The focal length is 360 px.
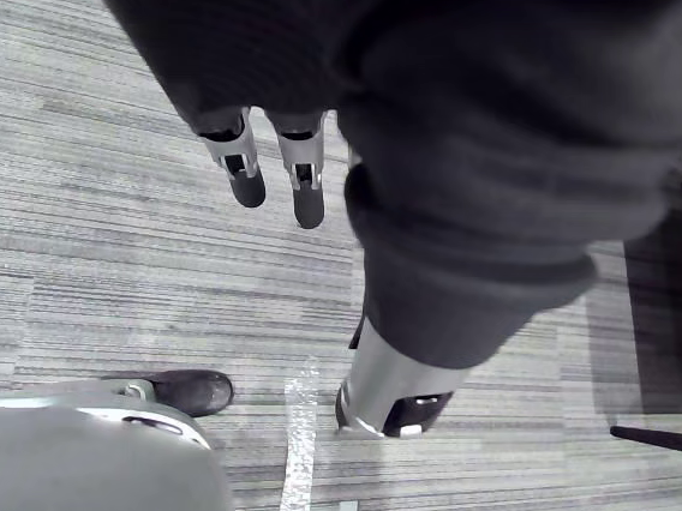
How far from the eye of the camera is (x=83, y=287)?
0.531 m

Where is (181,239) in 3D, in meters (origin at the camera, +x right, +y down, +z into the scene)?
(-0.253, -0.024, 0.587)

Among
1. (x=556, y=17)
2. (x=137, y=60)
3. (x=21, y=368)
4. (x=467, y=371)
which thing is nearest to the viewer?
(x=556, y=17)

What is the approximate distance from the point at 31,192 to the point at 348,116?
0.667m

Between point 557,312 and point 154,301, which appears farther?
point 557,312

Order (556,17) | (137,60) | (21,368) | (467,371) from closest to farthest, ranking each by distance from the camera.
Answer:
(556,17) < (467,371) < (21,368) < (137,60)

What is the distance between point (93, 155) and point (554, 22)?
68.9 cm

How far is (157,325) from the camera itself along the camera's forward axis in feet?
1.795

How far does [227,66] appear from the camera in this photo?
0.066 meters

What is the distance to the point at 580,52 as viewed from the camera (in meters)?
0.035

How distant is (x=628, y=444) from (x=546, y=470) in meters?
0.248

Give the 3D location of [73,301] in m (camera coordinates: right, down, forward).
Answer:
(-0.379, 0.067, 0.523)

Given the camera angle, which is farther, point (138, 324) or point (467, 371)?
point (138, 324)

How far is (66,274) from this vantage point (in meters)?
0.529

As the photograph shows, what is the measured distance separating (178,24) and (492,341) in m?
0.075

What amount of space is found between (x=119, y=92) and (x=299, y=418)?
60.4 cm

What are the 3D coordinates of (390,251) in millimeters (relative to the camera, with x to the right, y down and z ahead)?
(8, -1, 55)

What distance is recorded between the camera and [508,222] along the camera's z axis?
0.159 ft

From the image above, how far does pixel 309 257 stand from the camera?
0.642 m

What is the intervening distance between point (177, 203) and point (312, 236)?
0.744 ft

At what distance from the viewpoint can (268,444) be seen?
0.552 m

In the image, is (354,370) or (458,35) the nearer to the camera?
(458,35)

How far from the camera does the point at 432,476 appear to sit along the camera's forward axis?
0.621 meters
